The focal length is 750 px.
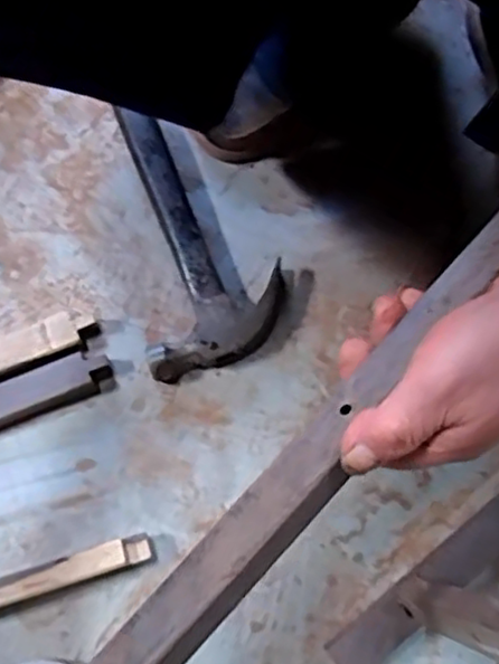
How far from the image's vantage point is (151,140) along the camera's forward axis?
0.643 meters

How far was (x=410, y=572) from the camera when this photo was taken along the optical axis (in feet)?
1.894

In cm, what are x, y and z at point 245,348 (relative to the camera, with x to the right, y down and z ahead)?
(-0.3, 1.3, 62.1)

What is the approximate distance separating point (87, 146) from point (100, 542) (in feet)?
1.130

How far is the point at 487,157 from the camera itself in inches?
26.05

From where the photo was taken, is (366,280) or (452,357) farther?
(366,280)

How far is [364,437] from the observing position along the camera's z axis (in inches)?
12.95

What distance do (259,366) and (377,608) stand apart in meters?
0.209

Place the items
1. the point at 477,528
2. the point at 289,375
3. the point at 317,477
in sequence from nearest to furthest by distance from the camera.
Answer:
the point at 317,477
the point at 477,528
the point at 289,375

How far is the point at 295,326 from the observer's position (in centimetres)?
62.9

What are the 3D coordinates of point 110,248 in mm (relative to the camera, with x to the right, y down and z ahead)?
(-121, -73, 655)

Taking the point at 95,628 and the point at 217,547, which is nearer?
the point at 217,547

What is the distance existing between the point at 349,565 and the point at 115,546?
18.6 cm

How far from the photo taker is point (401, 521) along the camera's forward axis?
1.996 ft

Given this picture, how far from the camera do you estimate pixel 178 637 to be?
337 mm

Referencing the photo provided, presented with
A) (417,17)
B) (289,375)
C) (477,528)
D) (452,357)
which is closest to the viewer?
(452,357)

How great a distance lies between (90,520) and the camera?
59.3cm

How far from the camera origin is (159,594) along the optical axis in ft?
1.161

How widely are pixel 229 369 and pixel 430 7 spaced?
0.412 metres

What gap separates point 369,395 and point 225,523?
0.091m

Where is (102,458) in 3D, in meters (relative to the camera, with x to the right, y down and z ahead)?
(-0.118, 0.101, 0.608)

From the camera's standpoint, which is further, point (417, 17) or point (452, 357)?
point (417, 17)

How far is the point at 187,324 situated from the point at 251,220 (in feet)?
0.350
